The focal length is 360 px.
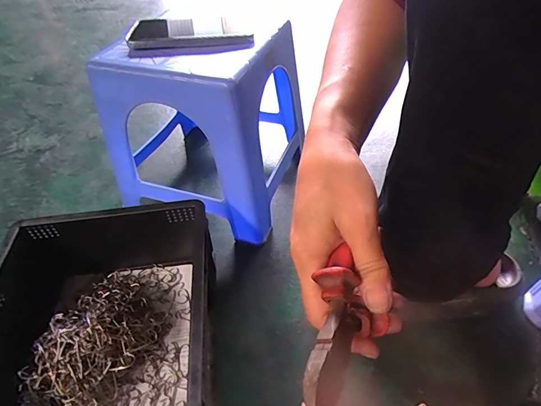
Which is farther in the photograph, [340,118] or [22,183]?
[22,183]

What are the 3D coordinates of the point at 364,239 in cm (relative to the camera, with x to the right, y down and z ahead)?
(5.4, 2.1, 20.6)

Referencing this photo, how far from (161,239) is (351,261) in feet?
1.351

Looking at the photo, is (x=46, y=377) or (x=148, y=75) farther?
(x=148, y=75)

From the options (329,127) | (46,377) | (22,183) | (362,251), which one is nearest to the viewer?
(362,251)

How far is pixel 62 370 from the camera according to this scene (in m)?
0.377

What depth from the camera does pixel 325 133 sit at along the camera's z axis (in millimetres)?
236

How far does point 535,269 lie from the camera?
51.2 centimetres

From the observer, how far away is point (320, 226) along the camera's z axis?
21.1cm

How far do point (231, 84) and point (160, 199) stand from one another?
9.70 inches

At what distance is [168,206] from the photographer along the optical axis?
1.512ft

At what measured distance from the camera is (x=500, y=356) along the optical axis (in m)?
0.419

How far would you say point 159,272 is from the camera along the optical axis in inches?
20.53

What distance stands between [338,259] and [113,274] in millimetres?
389

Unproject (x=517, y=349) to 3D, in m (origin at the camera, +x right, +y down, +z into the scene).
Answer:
(0.294, 0.175, 0.422)

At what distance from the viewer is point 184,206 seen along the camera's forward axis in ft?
1.516

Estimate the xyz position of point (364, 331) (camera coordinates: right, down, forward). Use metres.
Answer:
(0.055, 0.076, 0.209)

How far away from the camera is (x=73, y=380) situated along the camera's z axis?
374mm

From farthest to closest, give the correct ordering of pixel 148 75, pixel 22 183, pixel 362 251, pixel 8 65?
1. pixel 8 65
2. pixel 22 183
3. pixel 148 75
4. pixel 362 251

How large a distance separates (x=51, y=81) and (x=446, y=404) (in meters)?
1.249

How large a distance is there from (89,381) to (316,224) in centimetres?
32.9

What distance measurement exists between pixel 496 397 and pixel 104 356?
43.4 centimetres

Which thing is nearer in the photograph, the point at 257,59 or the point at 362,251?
the point at 362,251
